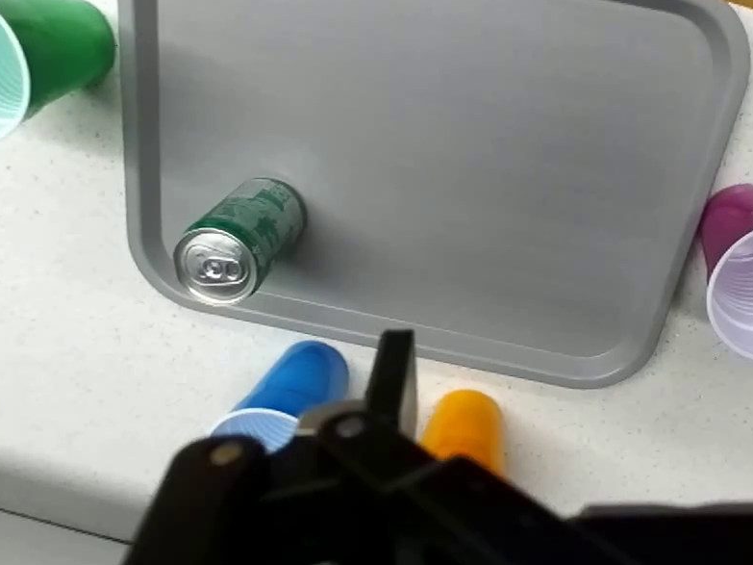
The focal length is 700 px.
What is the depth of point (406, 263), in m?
0.54
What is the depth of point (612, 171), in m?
0.50
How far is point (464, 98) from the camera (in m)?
0.48
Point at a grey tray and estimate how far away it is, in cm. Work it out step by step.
Position in the image: (439, 148)
Edge pixels: (118, 79), (703, 200)
Apparent size = √((703 - 118)² + (200 - 79)²) = 597 px
Physical size ≈ 41.5 cm
Depth = focal length · physical size / apparent size = 700 · 41.5 / 597 = 48.7 cm
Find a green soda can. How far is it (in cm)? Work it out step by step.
Position in the image: (249, 235)
Edge pixels: (210, 209), (269, 269)
Apparent size = √((269 - 210)² + (269 - 209)²) = 84 px
Physical size ≈ 5.2 cm
Depth = focal length · physical size / apparent size = 700 · 5.2 / 84 = 43.3 cm
